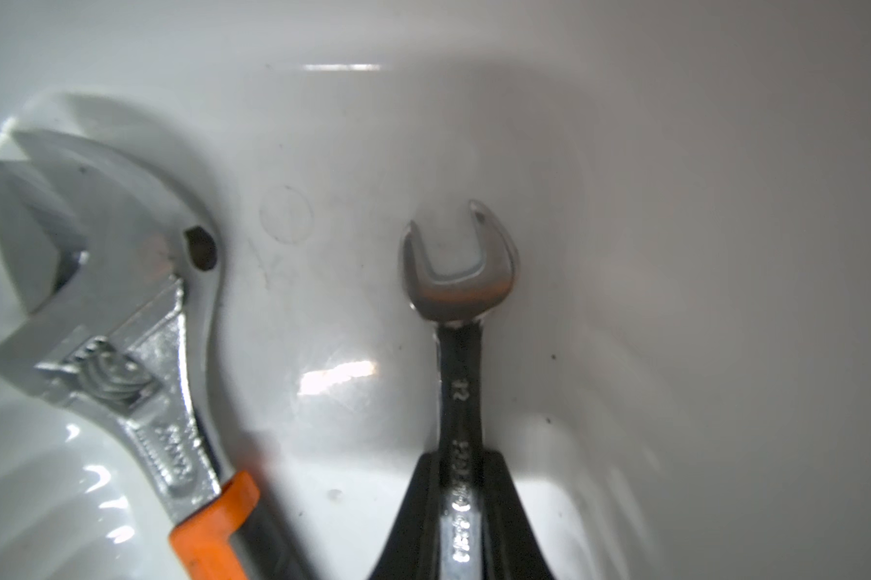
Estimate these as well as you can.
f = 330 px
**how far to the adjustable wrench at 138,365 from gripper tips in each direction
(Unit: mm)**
left 66mm, up 43mm, back 8mm

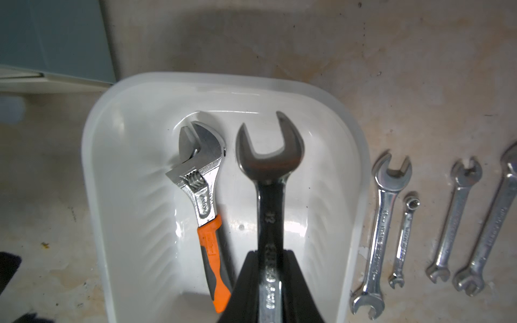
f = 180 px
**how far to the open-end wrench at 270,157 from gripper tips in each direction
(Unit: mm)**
right 3mm, up 56mm, forward 2mm

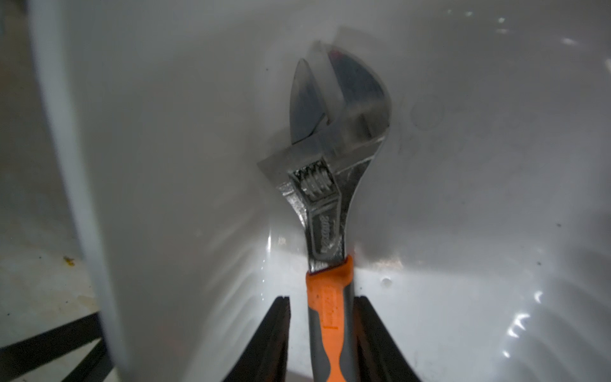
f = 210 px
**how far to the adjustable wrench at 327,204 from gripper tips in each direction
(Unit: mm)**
right 8mm, up 40mm, forward 19mm

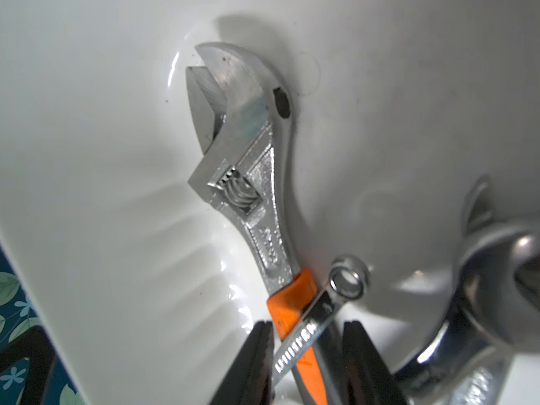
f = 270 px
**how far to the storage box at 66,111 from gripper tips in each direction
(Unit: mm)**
left 75mm, up 68mm, forward 27mm

